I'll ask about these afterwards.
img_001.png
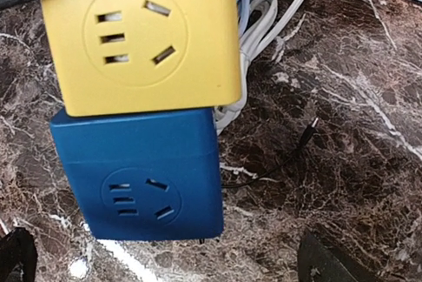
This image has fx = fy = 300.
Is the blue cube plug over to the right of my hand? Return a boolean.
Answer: false
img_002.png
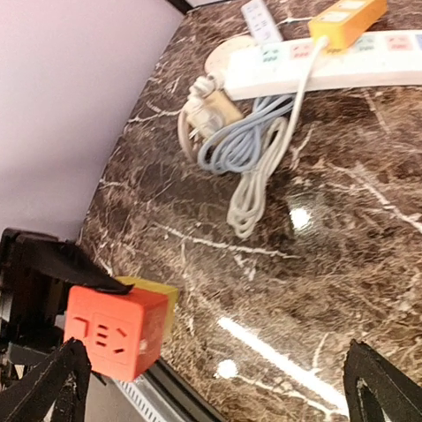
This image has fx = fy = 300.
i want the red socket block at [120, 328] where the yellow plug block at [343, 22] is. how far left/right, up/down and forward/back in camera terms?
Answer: right by 8.2 inches / up by 11.6 inches / forward by 4.0 inches
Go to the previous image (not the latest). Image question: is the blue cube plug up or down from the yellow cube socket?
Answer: down
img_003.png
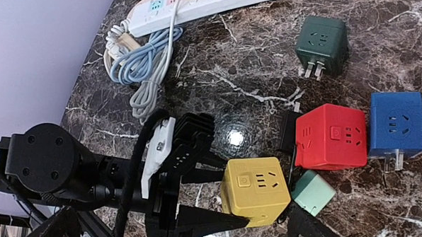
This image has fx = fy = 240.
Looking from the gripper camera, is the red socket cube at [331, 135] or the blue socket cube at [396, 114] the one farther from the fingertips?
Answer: the blue socket cube
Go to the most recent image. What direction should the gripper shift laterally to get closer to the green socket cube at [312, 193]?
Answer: right
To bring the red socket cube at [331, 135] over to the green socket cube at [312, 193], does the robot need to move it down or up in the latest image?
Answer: down
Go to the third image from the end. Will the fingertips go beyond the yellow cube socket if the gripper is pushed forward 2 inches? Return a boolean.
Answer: true
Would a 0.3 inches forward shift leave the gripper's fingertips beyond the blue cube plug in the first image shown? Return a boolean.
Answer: false
